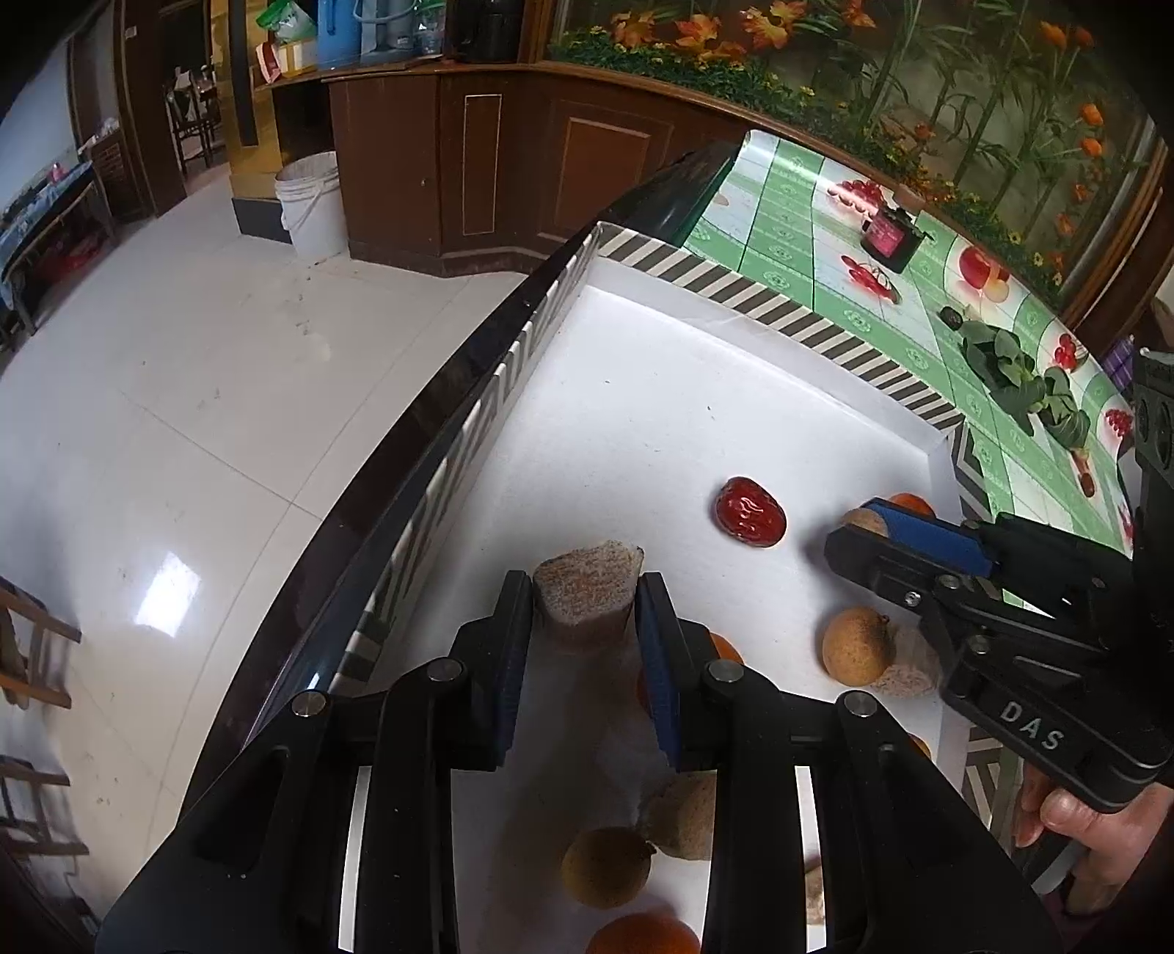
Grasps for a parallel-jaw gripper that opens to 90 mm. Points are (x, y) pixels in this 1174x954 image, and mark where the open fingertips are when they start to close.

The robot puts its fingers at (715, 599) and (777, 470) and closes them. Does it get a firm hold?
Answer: Yes

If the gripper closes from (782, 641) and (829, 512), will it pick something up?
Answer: No

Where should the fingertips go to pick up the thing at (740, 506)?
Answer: [[710, 592], [770, 467]]

